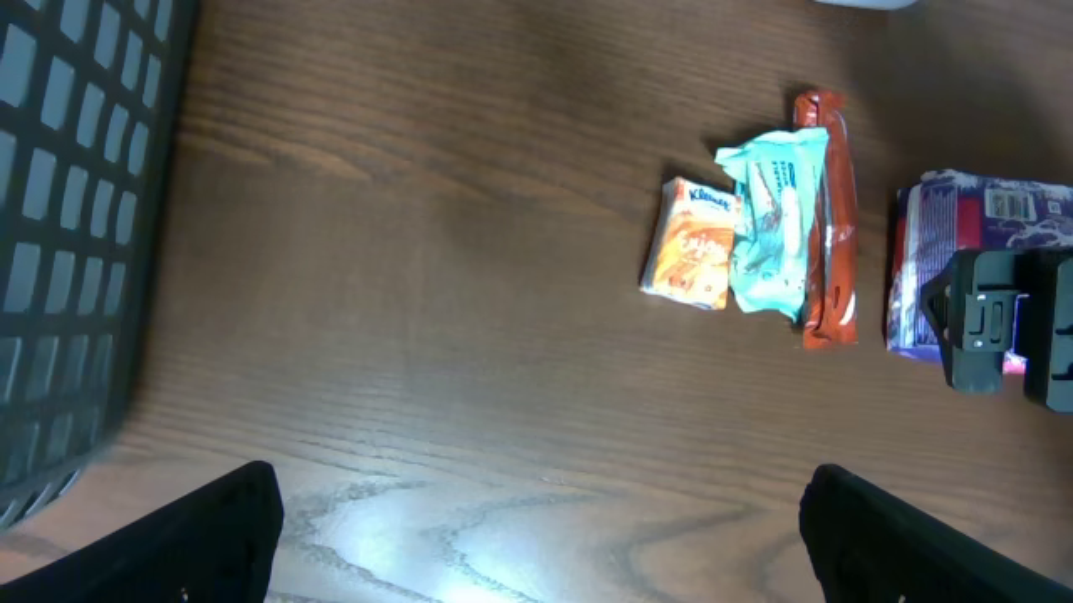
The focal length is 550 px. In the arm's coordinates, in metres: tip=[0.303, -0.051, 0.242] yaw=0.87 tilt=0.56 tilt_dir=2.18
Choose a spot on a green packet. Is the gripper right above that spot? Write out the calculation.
Green packet: pixel (773, 166)
Going straight down, the gripper lands at: (473, 389)
Offset right in the picture ≈ 0.180 m
Offset up in the picture ≈ 0.139 m
Picture right, in the arm's axes = (cos(yaw), sin(yaw)) = (cos(0.87), sin(0.87)) = (0.645, 0.764)
Picture up, in the arm's axes = (-sin(yaw), cos(yaw)) = (-0.764, 0.645)
Move = offset right × picture right + offset up × picture up = 0.180 × (0.645, 0.764) + 0.139 × (-0.764, 0.645) = (0.010, 0.227) m
Goal = tip + move = (0.303, -0.051) + (0.010, 0.227) = (0.313, 0.176) m
Length of the move = √(0.010² + 0.227²) = 0.227 m
Lined up (within 0.02 m)? 0.227 ≥ 0.02, so no
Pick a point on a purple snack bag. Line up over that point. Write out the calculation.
Purple snack bag: pixel (963, 210)
Going straight down, the gripper lands at: (473, 389)
Offset right in the picture ≈ 0.304 m
Offset up in the picture ≈ 0.115 m
Picture right, in the arm's axes = (cos(yaw), sin(yaw)) = (cos(0.87), sin(0.87)) = (0.645, 0.764)
Picture up, in the arm's axes = (-sin(yaw), cos(yaw)) = (-0.764, 0.645)
Move = offset right × picture right + offset up × picture up = 0.304 × (0.645, 0.764) + 0.115 × (-0.764, 0.645) = (0.108, 0.306) m
Goal = tip + move = (0.303, -0.051) + (0.108, 0.306) = (0.411, 0.255) m
Length of the move = √(0.108² + 0.306²) = 0.324 m
Lined up already (within 0.02 m)? 0.324 ≥ 0.02, so no
